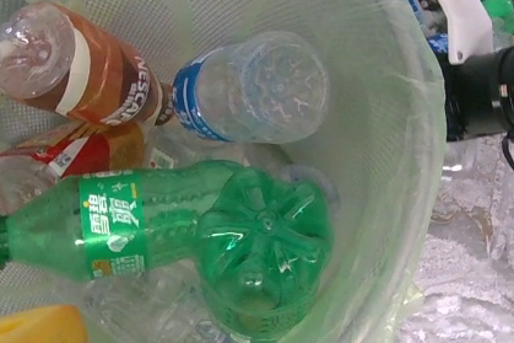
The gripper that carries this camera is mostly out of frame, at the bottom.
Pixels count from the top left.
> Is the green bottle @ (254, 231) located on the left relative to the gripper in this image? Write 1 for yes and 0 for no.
1
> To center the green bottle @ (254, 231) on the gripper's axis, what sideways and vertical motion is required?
left by 1.1 inches, down by 1.7 inches
